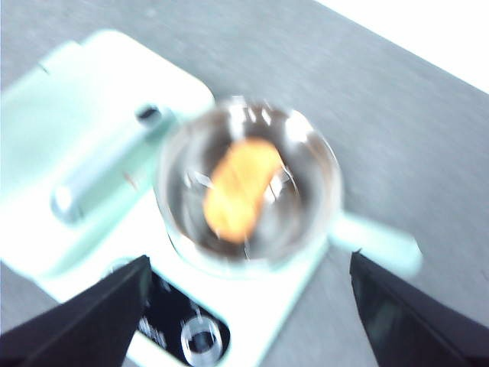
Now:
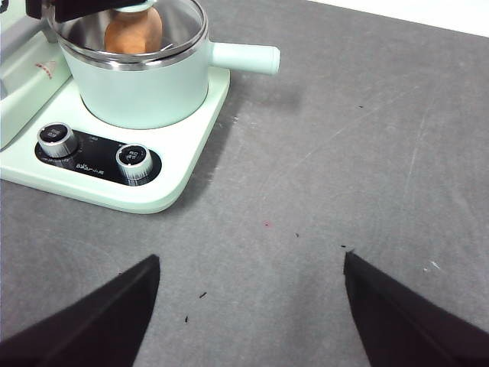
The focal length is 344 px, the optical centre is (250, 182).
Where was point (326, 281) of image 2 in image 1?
out of view
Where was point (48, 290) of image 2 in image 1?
out of view
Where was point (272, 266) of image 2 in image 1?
out of view
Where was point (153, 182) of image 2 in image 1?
out of view
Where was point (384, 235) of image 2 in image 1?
out of view
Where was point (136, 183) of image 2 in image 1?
out of view
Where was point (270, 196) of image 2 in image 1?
out of view
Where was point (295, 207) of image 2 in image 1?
out of view
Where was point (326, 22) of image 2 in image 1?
[477, 123]
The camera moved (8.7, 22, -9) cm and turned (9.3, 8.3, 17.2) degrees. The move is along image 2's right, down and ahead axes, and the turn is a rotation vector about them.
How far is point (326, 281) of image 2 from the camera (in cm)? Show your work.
In image 1: out of view, so can't triangulate
Depth ≈ 36.5 cm
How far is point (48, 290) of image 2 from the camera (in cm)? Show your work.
In image 1: out of view, so can't triangulate
Depth ≈ 33.4 cm
